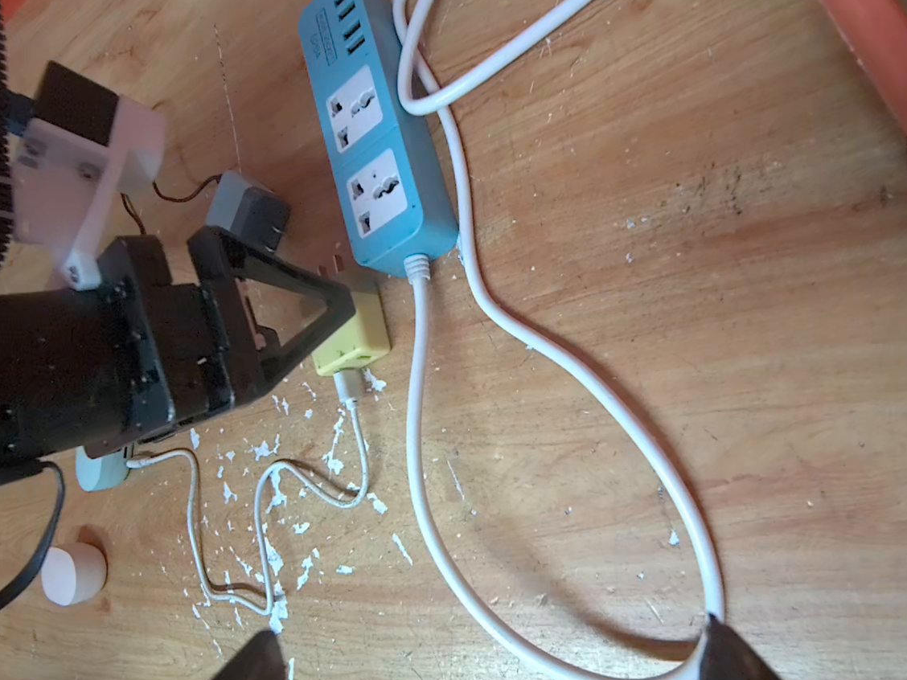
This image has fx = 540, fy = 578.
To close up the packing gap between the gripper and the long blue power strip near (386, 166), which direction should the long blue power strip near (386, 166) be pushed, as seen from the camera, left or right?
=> Right.
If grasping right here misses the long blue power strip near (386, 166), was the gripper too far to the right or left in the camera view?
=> Right.
